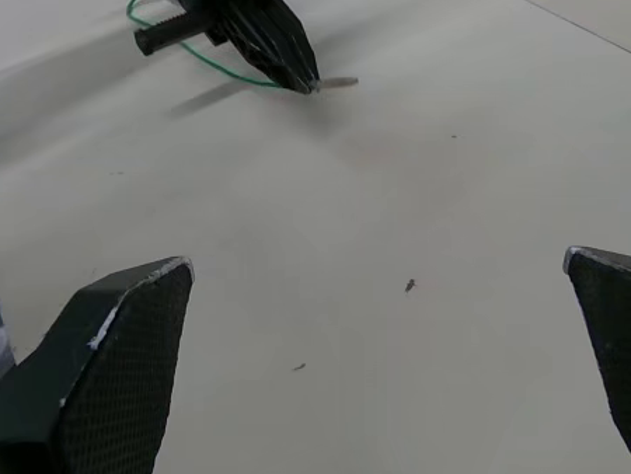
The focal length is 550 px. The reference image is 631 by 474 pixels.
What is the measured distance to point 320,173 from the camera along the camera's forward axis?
0.982ft

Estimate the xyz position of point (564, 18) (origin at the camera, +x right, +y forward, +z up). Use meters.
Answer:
(0.177, 0.383, 0.155)

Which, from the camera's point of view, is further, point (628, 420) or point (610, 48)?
point (610, 48)

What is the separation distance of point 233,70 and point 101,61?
106 millimetres

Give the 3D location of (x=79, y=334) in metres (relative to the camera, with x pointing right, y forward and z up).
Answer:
(-0.029, 0.067, -0.012)

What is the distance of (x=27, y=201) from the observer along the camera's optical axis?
1.028 feet

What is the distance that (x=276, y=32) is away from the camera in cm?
30.2

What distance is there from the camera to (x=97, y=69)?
394mm

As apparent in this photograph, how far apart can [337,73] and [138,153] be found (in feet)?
0.444

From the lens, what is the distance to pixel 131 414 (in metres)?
0.073

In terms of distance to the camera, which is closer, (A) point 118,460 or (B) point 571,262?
(A) point 118,460

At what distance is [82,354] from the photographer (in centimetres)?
6.4

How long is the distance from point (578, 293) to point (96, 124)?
32.5 centimetres

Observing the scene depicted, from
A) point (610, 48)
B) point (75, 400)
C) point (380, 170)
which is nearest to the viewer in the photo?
point (75, 400)

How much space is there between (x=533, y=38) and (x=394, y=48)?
0.313ft

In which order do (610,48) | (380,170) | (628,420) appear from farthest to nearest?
(610,48), (380,170), (628,420)

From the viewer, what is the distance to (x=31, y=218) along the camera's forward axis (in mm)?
304

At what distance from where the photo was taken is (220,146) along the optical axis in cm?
32.2

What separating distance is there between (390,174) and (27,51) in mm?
312

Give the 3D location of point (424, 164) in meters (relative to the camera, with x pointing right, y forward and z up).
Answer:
(0.059, 0.297, 0.039)

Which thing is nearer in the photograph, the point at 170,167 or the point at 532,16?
the point at 170,167

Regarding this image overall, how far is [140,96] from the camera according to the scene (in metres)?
0.365

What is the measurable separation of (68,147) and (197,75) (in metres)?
0.096
